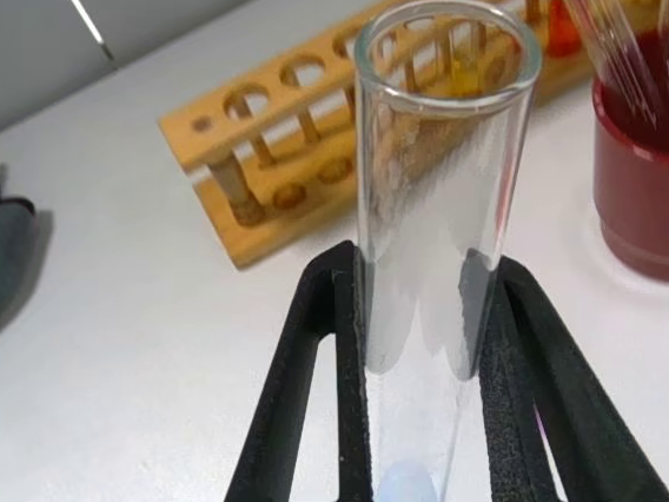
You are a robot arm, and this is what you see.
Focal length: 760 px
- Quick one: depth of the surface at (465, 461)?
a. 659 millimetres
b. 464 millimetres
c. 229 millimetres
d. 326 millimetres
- d
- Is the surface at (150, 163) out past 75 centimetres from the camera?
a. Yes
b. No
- b
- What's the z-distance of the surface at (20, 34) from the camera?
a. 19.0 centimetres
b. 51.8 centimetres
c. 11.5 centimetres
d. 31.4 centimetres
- b
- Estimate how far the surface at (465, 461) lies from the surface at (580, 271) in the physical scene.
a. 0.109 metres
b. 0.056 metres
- a
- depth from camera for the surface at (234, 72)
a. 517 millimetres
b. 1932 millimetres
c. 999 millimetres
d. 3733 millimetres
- a
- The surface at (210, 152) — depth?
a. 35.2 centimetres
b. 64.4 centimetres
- a
